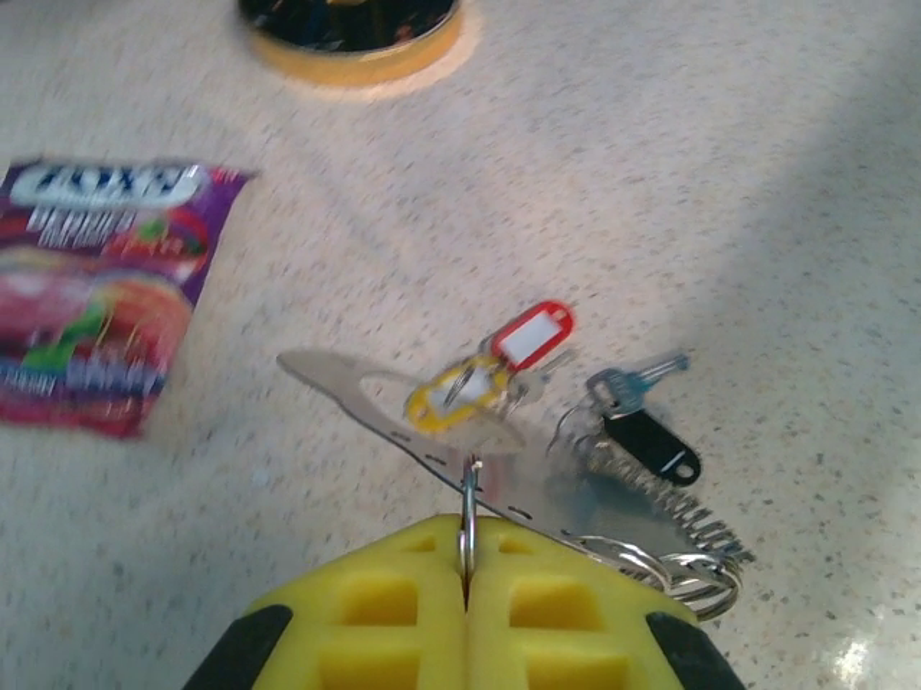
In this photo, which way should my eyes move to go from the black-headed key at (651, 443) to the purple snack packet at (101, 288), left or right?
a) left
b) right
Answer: a
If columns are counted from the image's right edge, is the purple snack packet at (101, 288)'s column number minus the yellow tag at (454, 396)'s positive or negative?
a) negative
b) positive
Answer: b
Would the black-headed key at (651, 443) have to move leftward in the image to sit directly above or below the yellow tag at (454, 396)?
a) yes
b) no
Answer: a
